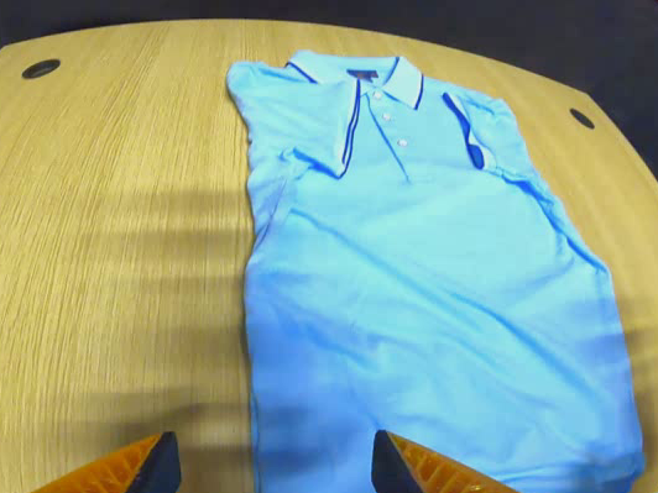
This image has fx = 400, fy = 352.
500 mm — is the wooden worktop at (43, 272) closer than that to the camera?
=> Yes
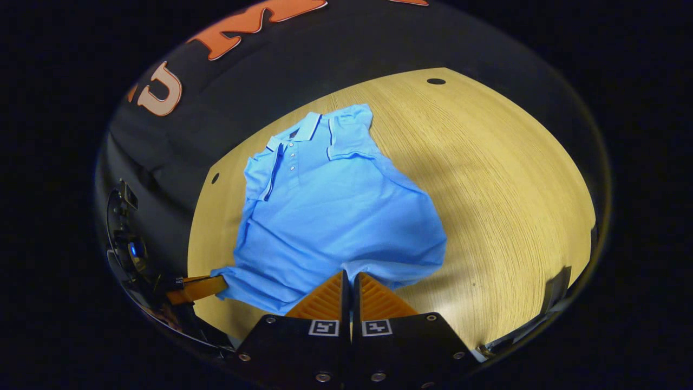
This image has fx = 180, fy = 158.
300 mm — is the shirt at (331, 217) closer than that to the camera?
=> Yes
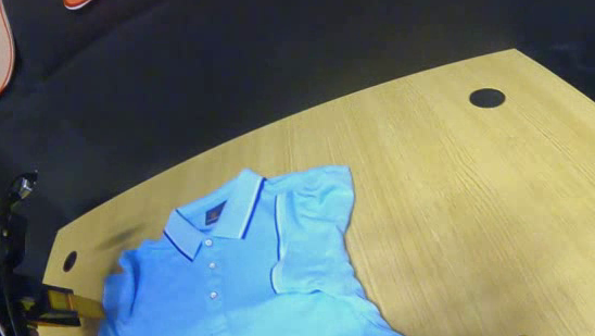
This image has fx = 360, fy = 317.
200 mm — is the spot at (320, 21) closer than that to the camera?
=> No
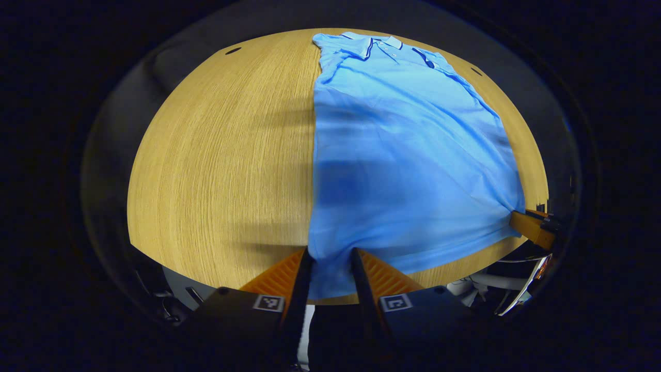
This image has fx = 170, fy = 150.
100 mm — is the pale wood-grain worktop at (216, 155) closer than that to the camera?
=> No
